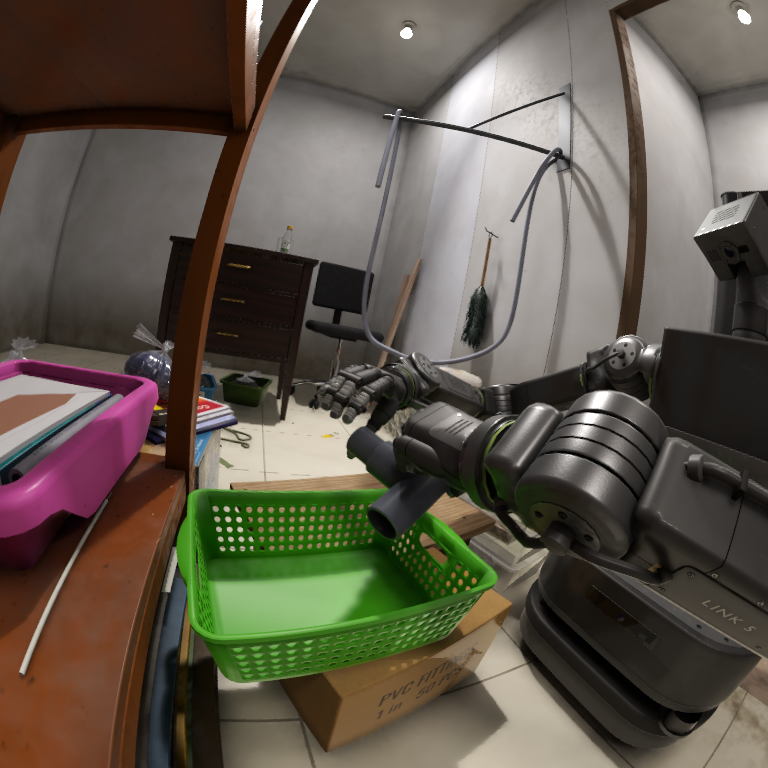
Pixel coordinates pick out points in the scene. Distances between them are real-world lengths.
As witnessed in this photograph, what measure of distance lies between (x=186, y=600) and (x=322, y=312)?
8.220 ft

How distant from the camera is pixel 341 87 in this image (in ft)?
7.483

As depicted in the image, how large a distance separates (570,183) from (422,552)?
1.236 m

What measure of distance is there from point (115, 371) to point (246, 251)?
1208 millimetres

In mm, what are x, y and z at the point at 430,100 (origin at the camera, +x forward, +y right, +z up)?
(2254, 389, 2374)

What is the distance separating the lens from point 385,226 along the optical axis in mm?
2729

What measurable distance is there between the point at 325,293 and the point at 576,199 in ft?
5.349

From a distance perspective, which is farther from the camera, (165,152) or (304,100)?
(304,100)

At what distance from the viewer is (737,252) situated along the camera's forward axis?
0.954 feet

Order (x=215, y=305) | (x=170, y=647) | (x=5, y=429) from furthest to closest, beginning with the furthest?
(x=215, y=305), (x=170, y=647), (x=5, y=429)

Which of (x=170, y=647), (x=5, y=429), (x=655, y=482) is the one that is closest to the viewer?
(x=655, y=482)

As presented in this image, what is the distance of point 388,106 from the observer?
2.478 metres

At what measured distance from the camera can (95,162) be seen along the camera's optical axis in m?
1.763

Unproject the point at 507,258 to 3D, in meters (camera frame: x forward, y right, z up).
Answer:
(1.300, 0.500, 0.508)

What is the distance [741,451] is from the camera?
0.278 m

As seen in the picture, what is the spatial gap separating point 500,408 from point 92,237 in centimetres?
307.2

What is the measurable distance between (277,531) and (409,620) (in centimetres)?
22.3

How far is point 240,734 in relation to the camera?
9.87 inches

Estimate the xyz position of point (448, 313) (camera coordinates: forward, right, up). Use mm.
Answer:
(1701, 320, 350)

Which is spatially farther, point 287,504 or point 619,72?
point 619,72

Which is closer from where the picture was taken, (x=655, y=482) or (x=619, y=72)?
(x=655, y=482)

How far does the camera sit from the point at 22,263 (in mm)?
1408

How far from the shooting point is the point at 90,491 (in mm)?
262
